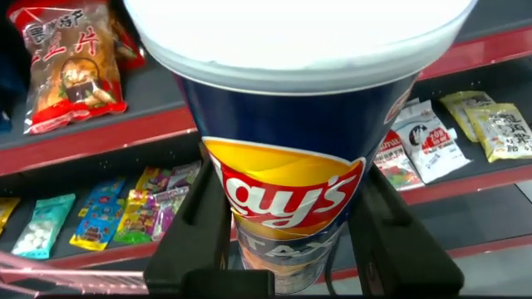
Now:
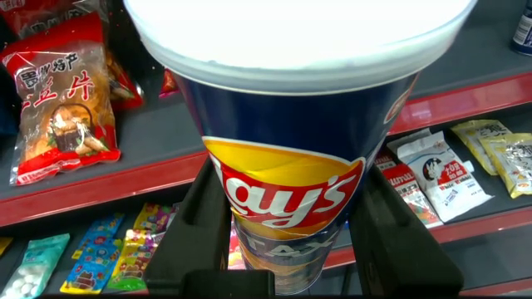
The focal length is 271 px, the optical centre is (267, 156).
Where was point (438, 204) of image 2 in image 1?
[421, 167]
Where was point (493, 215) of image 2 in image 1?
[472, 177]
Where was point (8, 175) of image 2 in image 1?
[22, 125]
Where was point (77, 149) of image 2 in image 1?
[87, 101]
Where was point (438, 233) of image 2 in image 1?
[419, 194]
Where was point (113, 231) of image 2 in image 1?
[116, 192]
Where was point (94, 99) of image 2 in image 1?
[100, 54]
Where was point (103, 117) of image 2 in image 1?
[109, 72]
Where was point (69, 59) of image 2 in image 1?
[75, 15]
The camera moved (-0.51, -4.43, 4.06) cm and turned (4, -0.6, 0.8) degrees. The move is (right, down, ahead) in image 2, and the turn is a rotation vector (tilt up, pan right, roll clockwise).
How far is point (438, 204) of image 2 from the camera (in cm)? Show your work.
In image 1: (421, 167)
Lens distortion: small
Without the rotation = (421, 167) rotated by (-4, 0.6, -0.8) degrees = (426, 184)
Shift in y = 184 - 204 = -20 px
Pixels from centre = 184 - 156 = 28 px
Depth = (focal length * move down - pixels from centre * move ahead) / shift = (271 * (-4.43) - 28 * 4.06) / (-20) = (-1200.53 - 113.68) / (-20) = -1314.21 / (-20) = 65.7 cm
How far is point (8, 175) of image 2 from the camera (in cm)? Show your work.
In image 1: (22, 125)
Lens distortion: small
Without the rotation = (22, 125) rotated by (-4, 0.6, -0.8) degrees = (28, 148)
Shift in y = 148 - 175 = -27 px
Pixels from centre = 148 - 156 = -8 px
Depth = (focal length * move down - pixels from centre * move ahead) / shift = (271 * (-4.43) - (-8) * 4.06) / (-27) = (-1200.53 - (-32.48)) / (-27) = -1168.05 / (-27) = 43.3 cm
